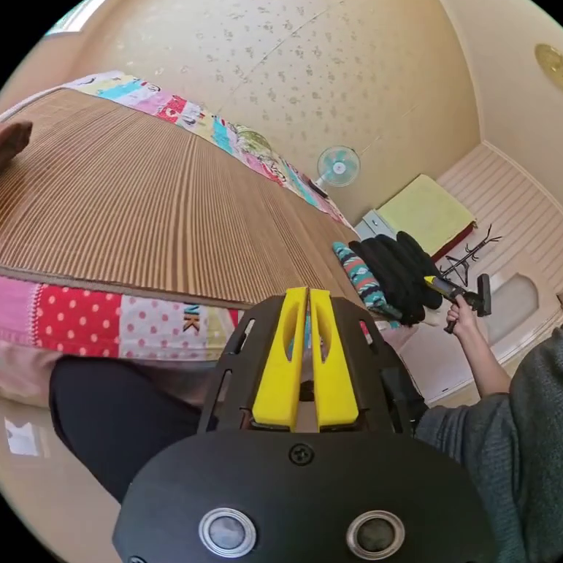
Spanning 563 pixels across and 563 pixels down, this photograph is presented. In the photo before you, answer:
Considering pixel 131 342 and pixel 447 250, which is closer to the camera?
pixel 131 342

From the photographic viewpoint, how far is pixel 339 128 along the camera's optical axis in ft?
5.825

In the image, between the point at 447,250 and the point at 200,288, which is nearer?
the point at 200,288

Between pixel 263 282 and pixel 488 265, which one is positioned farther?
pixel 488 265

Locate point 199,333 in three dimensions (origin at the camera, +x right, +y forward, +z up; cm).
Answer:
(-13.6, 32.1, -8.2)

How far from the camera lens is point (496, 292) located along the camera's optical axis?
5.649 ft

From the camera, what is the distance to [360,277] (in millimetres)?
893

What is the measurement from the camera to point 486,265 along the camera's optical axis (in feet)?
6.057

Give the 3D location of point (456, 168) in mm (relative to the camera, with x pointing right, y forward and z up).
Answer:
(2752, 2287, 1946)

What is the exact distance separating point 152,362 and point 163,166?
0.552 m

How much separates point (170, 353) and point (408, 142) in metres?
3.119

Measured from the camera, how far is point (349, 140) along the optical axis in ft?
6.229

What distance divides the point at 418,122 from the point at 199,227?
2.955 m

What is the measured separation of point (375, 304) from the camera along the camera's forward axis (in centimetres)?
82.0

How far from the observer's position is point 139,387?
8.75 inches

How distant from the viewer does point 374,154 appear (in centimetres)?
208.7

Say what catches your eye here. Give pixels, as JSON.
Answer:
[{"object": "patchwork sheet", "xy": [82, 312]}]

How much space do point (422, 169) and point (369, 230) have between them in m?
1.317
